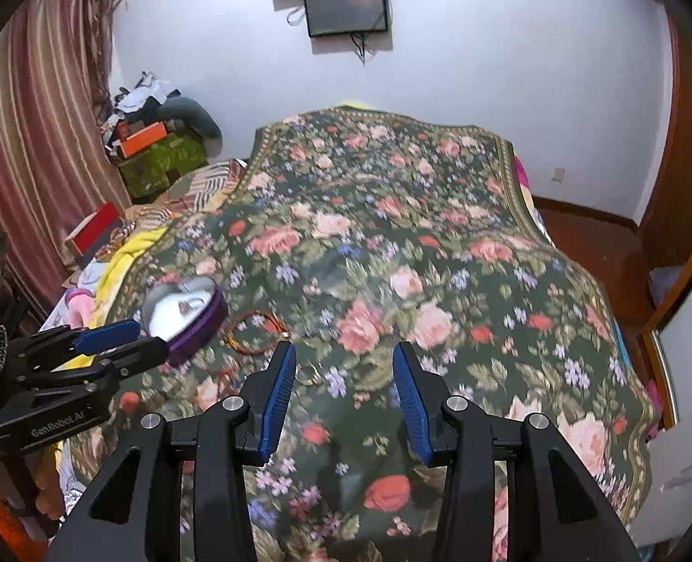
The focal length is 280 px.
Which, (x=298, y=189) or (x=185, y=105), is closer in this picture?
(x=298, y=189)

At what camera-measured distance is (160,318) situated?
0.258 metres

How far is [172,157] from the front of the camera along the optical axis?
1.298 meters

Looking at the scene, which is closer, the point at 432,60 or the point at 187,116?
the point at 432,60

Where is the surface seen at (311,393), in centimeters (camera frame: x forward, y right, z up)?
(22.4, -2.9, -9.4)

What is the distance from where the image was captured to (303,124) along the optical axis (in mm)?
702

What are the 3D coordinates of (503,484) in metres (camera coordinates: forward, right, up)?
(0.112, 0.091, -0.116)

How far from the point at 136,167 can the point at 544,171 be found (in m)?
2.415

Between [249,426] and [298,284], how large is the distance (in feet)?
0.765

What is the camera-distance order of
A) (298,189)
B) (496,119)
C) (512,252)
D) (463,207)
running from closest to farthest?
1. (512,252)
2. (463,207)
3. (298,189)
4. (496,119)

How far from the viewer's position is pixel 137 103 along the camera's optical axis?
1.026 m

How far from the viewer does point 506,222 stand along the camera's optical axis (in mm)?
521

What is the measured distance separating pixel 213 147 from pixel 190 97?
0.402m

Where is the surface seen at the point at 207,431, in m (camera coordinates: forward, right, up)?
(0.062, -0.037, -0.041)

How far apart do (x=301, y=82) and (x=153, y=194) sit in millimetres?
1084

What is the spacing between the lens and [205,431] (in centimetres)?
6.2

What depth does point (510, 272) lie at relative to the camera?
0.246m

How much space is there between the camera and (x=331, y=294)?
29.0 cm

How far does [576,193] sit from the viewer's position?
130.5 centimetres

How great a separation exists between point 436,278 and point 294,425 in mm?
198

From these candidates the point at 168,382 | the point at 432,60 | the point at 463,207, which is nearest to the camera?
the point at 168,382

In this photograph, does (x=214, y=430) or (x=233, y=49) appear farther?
(x=233, y=49)

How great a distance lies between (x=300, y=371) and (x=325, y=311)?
70 mm
